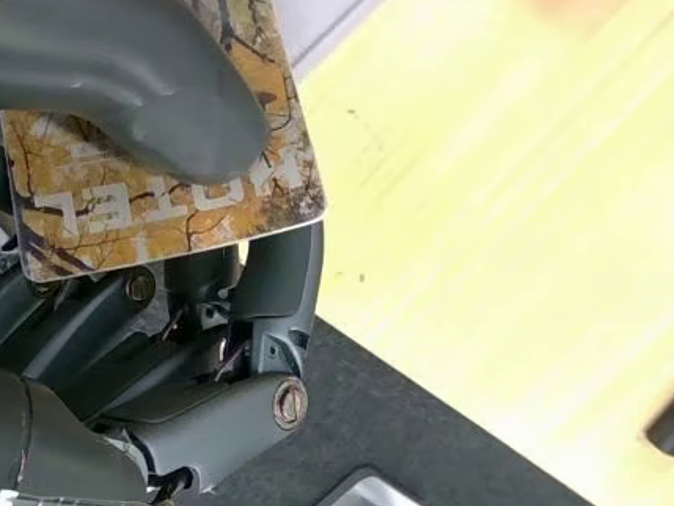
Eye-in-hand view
Query: depth of point (x=464, y=85)
A rough figure will do.
Result: Around 23cm.
Query: depth of point (x=374, y=340)
A rough figure will do.
Result: Around 27cm.
Query: depth of point (x=456, y=308)
A rough figure will do.
Result: Around 28cm.
Query: depth of point (x=572, y=448)
A rough figure will do.
Result: Around 36cm.
Query: depth of point (x=508, y=272)
A rough figure will do.
Result: Around 28cm.
Query: depth of point (x=583, y=467)
A rough figure will do.
Result: Around 38cm.
